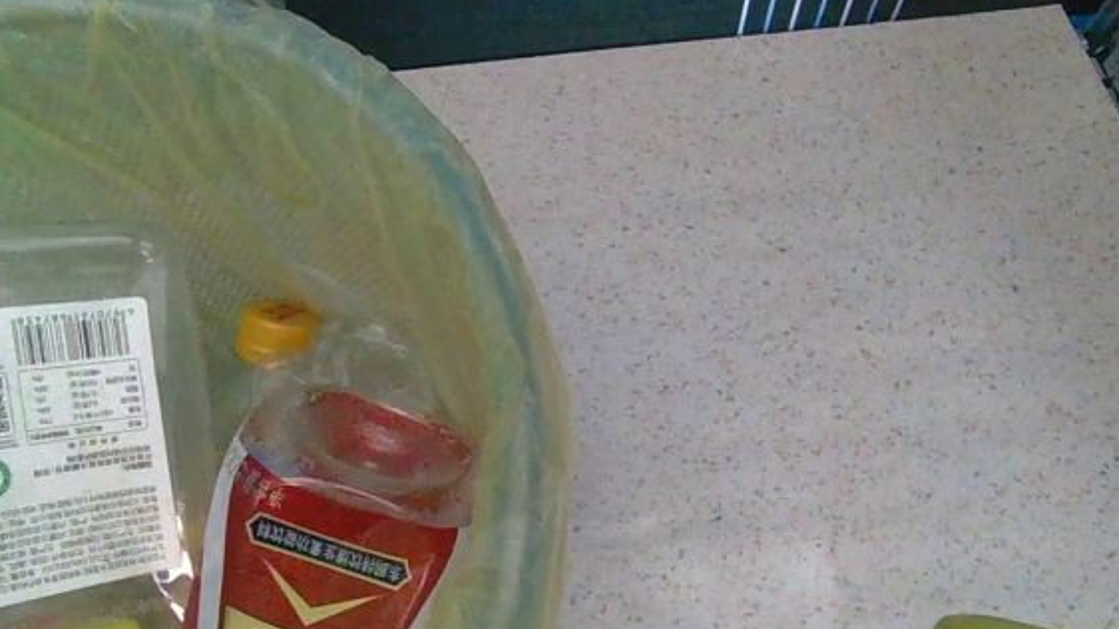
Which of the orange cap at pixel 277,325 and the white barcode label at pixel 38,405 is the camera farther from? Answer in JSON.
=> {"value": "orange cap"}
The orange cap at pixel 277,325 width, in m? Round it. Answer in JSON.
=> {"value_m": 0.03}
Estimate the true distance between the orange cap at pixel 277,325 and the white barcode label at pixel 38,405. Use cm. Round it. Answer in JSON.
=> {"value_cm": 8}
